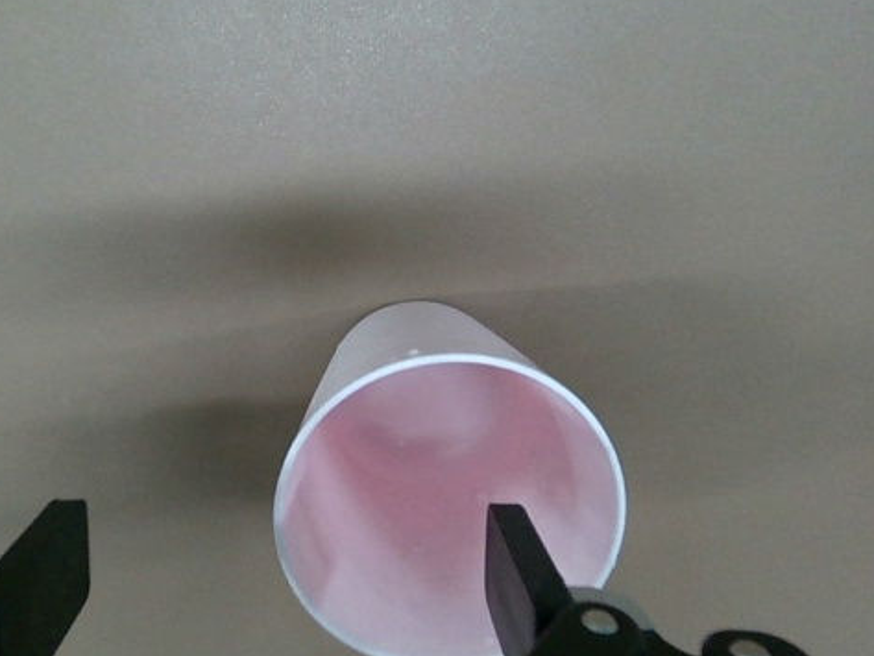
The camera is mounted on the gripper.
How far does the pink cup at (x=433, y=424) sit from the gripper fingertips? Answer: 0.083 m.
